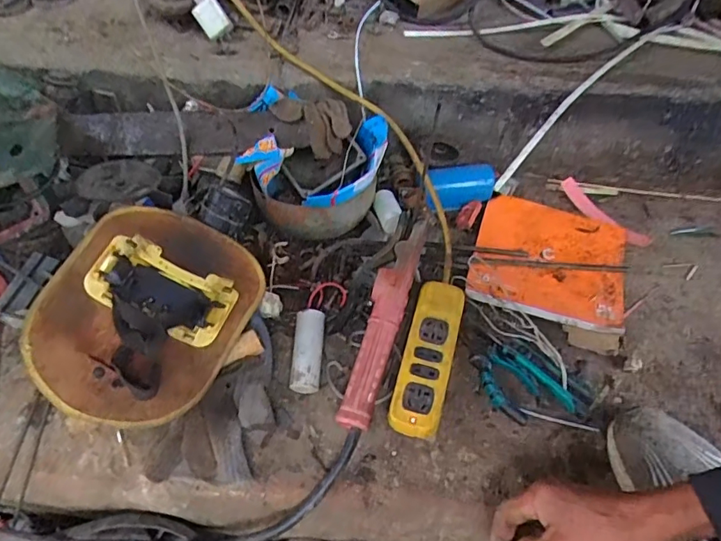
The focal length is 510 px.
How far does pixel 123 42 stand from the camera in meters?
0.76

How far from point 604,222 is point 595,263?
7.7 centimetres

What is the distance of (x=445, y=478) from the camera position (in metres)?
0.57

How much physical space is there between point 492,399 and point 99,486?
454 mm

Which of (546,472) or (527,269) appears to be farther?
(527,269)

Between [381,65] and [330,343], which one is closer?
[330,343]

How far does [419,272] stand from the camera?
701 millimetres

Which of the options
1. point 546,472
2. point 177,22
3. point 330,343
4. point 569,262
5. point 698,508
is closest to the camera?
point 698,508

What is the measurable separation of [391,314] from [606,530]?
0.30 metres

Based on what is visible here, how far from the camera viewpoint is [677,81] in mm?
693

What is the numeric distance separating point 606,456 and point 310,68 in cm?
62.4

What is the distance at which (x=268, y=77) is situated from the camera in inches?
28.80

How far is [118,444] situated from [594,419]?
544 millimetres

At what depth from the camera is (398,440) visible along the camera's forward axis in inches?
23.10

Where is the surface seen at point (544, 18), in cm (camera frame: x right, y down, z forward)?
(27.8, -38.1, 77.0)

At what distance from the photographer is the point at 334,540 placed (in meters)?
0.58

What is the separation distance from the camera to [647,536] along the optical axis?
411 mm

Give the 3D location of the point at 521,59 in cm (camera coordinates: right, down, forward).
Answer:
(22.7, -29.7, 71.7)

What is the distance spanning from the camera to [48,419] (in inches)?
22.79

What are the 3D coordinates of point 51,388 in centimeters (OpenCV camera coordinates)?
(-31.2, 11.9, 51.4)

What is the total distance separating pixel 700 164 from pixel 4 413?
3.246 feet

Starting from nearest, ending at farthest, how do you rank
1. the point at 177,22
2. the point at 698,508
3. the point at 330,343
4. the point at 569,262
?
the point at 698,508, the point at 330,343, the point at 569,262, the point at 177,22

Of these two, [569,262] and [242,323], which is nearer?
[242,323]
